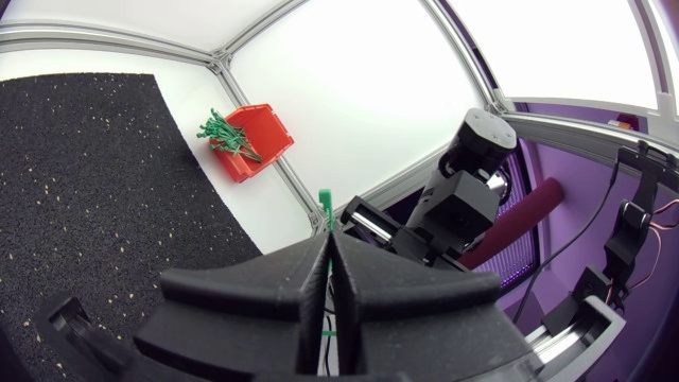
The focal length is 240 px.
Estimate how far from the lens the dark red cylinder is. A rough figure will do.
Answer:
185 cm from the camera.
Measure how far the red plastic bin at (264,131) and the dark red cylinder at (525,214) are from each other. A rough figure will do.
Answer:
My estimate is 257 cm.
